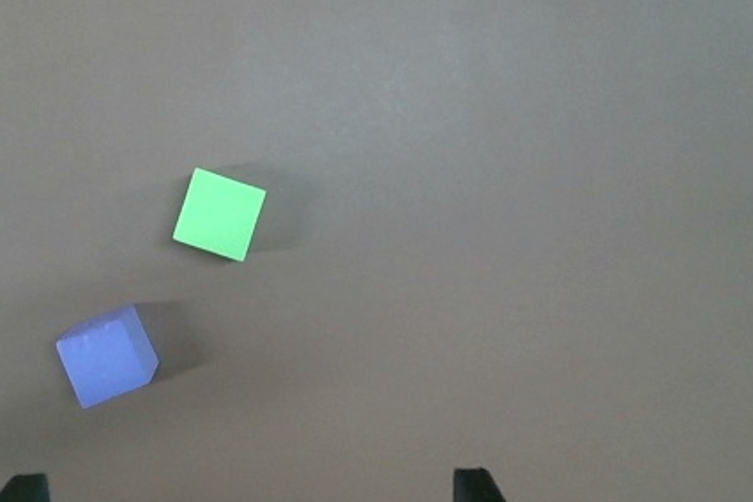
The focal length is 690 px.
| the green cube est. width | 6.0cm |
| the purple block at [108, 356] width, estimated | 7.1cm |
